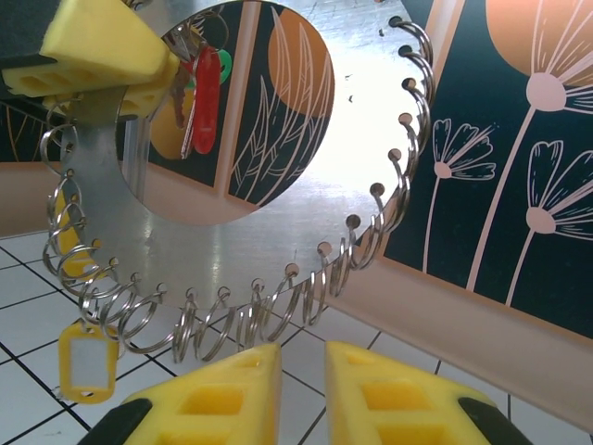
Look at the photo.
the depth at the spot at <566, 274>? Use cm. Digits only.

50.3

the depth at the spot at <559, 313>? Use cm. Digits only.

51.5

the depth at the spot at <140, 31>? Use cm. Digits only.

13.5

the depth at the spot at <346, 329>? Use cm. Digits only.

59.4

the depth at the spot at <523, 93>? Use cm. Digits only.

49.6

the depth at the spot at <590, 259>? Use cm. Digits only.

48.7

